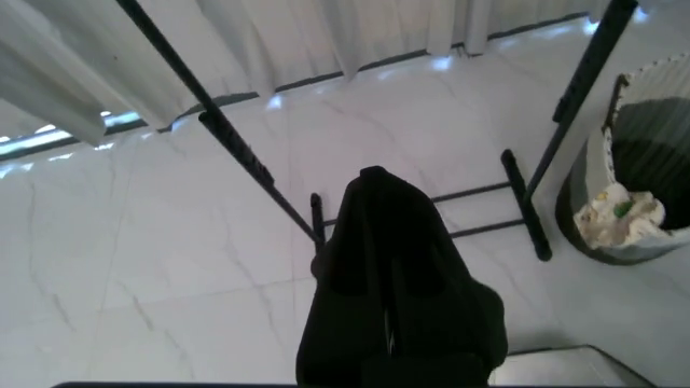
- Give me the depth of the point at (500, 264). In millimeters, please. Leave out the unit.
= 1112
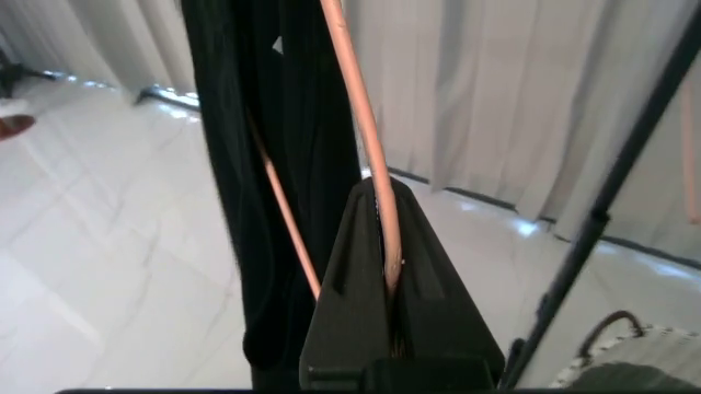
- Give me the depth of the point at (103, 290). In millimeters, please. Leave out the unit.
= 1370
